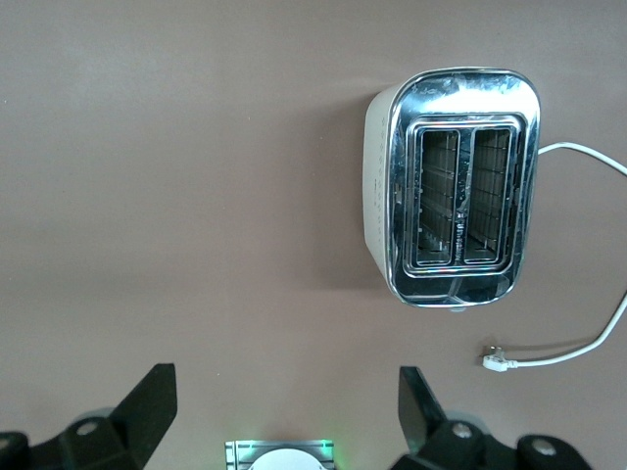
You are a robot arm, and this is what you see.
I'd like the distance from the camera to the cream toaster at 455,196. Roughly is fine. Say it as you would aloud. sixteen inches
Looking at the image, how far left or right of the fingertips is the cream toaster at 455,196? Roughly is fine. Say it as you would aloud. right six inches
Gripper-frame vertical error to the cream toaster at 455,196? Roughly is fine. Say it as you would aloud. up three inches
